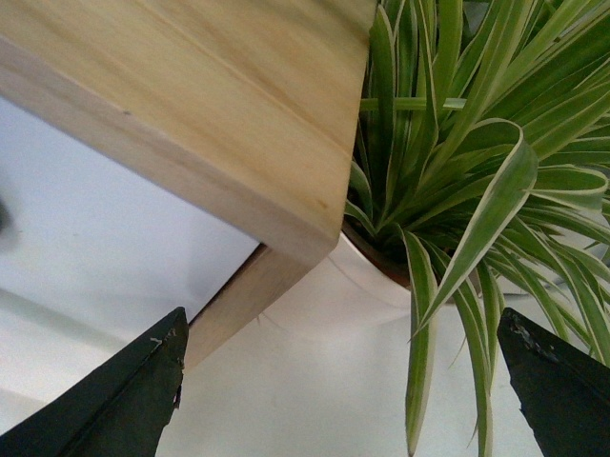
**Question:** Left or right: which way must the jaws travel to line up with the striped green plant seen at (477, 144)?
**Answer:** right

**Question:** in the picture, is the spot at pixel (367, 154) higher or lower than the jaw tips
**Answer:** higher

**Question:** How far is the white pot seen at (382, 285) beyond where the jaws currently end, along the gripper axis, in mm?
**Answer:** 98

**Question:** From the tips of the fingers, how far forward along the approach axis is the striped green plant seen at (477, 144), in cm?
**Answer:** 11.1

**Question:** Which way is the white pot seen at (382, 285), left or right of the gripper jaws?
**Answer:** right

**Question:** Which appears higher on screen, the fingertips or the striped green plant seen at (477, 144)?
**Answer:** the striped green plant seen at (477, 144)

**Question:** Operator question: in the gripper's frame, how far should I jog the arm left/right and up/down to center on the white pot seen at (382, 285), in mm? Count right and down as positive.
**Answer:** 36, 65

